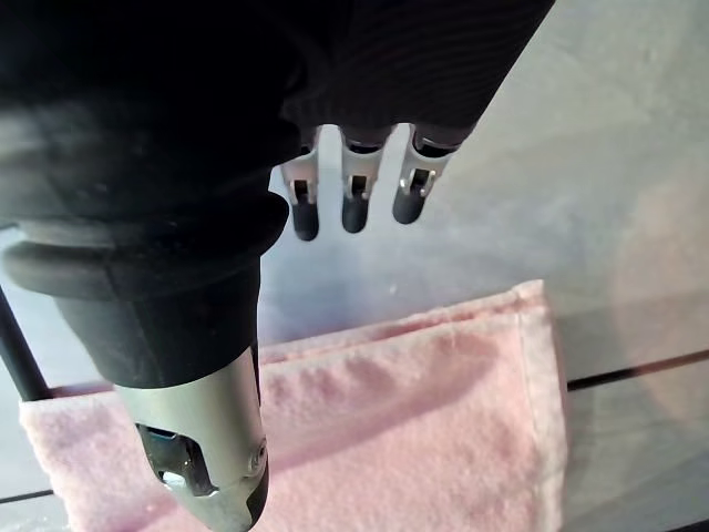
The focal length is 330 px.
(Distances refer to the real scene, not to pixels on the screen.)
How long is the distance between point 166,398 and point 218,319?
0.92 inches

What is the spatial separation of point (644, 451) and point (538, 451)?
0.473ft

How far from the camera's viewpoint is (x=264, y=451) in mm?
103

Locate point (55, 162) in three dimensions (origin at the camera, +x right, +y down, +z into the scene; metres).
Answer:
(-0.035, -0.014, 0.041)

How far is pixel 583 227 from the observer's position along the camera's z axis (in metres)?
0.30

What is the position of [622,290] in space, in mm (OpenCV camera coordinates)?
(266, 14, 316)

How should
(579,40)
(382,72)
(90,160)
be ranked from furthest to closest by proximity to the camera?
(579,40) > (382,72) > (90,160)

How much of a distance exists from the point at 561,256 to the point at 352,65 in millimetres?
316

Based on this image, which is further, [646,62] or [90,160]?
[646,62]

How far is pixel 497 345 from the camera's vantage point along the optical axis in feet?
1.00

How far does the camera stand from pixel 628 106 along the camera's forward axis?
27.2 centimetres

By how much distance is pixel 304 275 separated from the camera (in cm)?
30.3

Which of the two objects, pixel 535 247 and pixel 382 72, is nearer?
pixel 382 72

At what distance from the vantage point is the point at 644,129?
27.7cm

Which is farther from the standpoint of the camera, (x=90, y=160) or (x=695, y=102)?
(x=695, y=102)

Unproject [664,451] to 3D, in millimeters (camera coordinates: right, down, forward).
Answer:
(348, 191, 352)

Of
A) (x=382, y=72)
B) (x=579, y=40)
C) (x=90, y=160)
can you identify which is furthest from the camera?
(x=579, y=40)

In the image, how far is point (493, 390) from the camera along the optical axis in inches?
12.09

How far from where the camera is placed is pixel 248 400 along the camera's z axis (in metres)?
0.09

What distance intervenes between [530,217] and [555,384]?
0.16 m

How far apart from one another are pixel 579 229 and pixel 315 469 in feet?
1.05

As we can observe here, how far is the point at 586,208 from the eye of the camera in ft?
0.97

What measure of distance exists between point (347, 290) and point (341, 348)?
5.3cm
